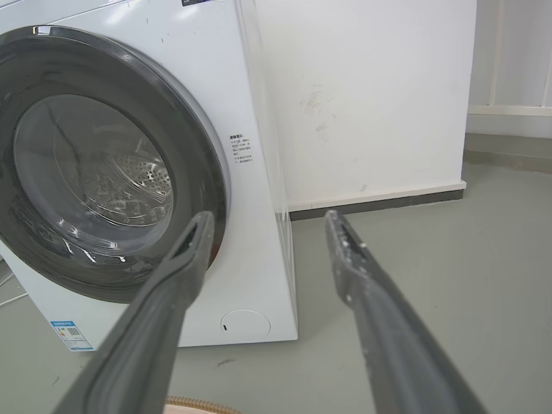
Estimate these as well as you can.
point (x=430, y=248) or point (x=186, y=271) farther away	point (x=430, y=248)
point (x=165, y=53) or point (x=29, y=292) farther away	point (x=29, y=292)
point (x=495, y=298) or point (x=92, y=26) farther away	point (x=495, y=298)
